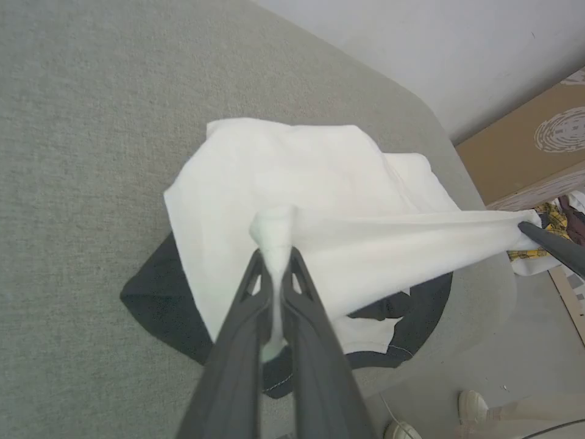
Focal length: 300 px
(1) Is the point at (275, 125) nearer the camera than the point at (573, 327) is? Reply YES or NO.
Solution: YES.
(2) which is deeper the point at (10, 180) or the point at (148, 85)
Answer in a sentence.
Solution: That's the point at (148, 85).
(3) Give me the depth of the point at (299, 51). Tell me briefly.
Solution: Somewhere near 0.387 m.
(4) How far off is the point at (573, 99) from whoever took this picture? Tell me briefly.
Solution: 0.858 m or so.
